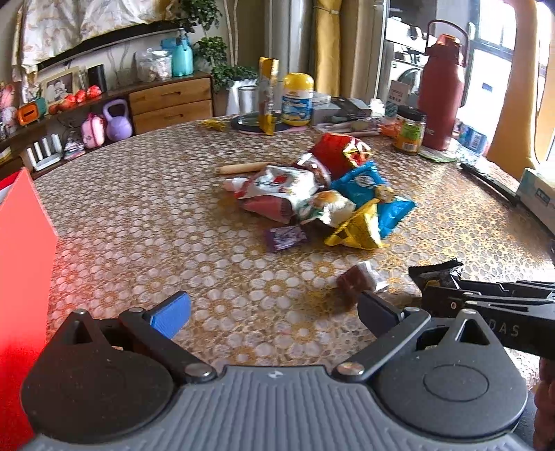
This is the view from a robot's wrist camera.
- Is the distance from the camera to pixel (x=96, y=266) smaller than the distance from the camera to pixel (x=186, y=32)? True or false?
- True.
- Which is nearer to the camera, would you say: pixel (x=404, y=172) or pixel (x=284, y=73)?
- Pretty sure it's pixel (x=404, y=172).
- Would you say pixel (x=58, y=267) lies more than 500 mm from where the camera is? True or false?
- False.
